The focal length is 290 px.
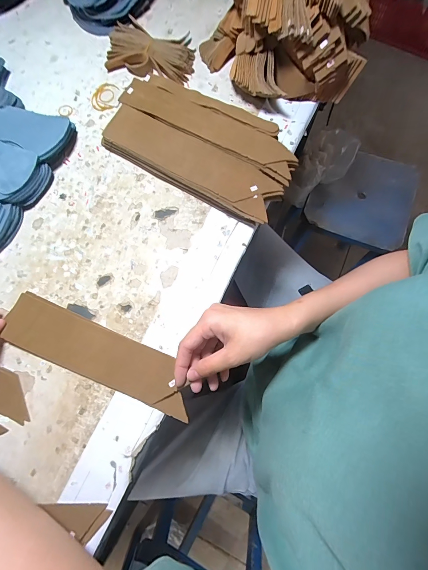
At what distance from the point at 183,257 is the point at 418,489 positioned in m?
0.289

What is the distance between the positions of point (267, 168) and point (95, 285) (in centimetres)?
25.6

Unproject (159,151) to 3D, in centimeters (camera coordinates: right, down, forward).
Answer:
(-6.9, -16.8, 36.3)

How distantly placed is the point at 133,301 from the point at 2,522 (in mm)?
215

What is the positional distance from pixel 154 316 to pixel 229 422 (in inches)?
9.81

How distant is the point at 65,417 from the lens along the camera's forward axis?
313 mm

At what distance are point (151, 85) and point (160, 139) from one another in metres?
0.083

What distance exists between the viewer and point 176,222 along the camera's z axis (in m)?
0.369

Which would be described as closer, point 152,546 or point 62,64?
point 62,64

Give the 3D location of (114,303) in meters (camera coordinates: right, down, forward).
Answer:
(-0.119, 0.022, 0.345)

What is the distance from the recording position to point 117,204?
379mm

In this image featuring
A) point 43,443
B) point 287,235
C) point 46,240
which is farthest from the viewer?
point 287,235

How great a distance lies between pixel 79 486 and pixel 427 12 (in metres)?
1.998

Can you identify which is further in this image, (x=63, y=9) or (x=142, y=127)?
(x=63, y=9)

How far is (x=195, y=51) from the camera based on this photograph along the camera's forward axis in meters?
0.434

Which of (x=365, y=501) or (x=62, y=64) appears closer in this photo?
(x=365, y=501)

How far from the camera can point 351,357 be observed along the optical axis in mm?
222

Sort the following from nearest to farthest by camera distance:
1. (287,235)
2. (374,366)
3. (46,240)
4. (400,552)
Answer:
1. (400,552)
2. (374,366)
3. (46,240)
4. (287,235)

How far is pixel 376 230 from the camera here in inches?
28.89

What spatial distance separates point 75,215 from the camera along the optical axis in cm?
37.7

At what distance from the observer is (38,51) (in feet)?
1.474

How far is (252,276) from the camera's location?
0.533m

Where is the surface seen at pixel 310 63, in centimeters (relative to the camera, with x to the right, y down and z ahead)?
(11.9, -27.3, 35.5)
